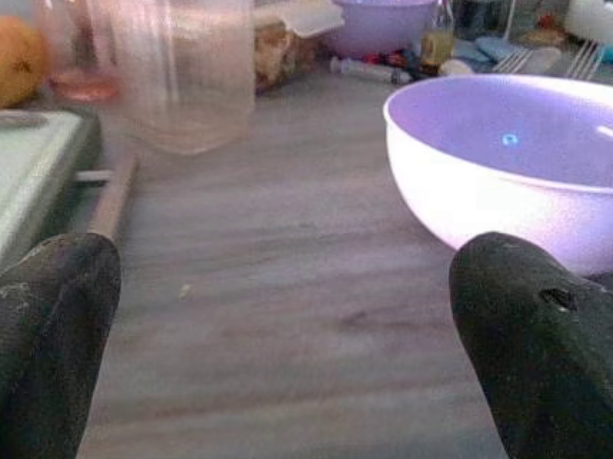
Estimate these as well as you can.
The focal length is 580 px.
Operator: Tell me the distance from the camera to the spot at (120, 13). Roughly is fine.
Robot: 34 cm
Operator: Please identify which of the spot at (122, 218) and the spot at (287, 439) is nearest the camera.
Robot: The spot at (287, 439)
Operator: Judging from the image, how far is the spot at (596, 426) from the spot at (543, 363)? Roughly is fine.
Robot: 1 cm
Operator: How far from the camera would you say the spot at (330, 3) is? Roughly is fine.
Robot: 49 cm
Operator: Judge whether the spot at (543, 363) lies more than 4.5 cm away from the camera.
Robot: Yes
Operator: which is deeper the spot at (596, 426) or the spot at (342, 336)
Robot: The spot at (342, 336)
